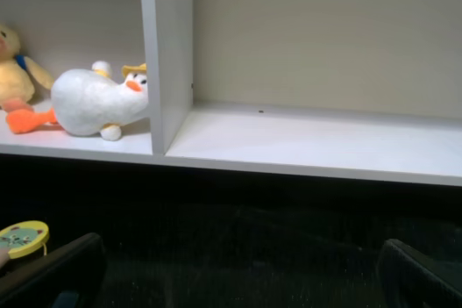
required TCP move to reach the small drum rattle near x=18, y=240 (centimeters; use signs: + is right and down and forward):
-22.7, +13.9, +13.2
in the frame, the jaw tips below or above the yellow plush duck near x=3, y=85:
below
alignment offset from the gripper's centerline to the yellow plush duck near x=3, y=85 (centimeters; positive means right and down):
-32.8, +2.8
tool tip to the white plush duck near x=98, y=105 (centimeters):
27.1
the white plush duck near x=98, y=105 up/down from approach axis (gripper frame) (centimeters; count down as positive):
+2.7
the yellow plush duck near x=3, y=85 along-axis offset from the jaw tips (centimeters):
30.1
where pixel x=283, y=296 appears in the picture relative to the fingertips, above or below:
below
